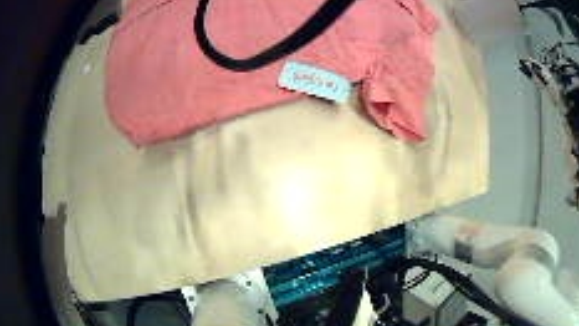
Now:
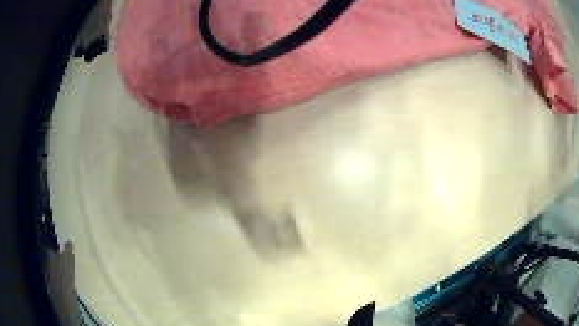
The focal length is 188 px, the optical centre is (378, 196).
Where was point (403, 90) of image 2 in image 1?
[234, 131]
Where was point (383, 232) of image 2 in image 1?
[219, 214]
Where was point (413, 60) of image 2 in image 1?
[240, 114]
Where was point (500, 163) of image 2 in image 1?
[320, 178]
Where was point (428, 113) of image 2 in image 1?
[249, 144]
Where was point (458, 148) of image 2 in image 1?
[273, 166]
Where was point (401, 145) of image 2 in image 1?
[229, 162]
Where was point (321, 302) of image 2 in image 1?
[184, 257]
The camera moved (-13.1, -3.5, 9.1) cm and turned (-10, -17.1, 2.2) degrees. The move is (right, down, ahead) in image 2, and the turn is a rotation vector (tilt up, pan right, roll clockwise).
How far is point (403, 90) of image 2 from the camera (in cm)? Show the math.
Match in image 1: (234, 131)
Lens distortion: too large to triangulate
Estimated depth ≈ 11.4 cm
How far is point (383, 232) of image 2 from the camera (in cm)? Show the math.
Match in image 1: (219, 214)
Lens distortion: too large to triangulate
Estimated depth ≈ 13.7 cm
